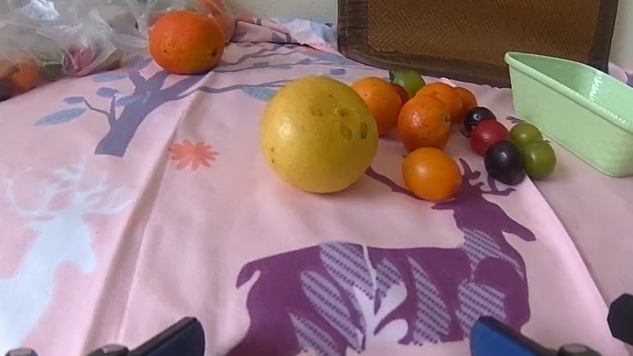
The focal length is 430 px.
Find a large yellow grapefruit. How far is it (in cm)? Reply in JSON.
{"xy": [318, 132], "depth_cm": 20.3}
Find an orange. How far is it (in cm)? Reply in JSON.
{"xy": [422, 124], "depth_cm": 26.3}
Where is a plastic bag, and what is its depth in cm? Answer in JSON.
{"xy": [68, 8], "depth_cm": 33.9}
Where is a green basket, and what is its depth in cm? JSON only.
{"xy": [596, 117], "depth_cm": 28.0}
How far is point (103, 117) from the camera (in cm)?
28.4
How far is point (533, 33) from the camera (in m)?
0.485
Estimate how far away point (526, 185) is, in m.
0.262
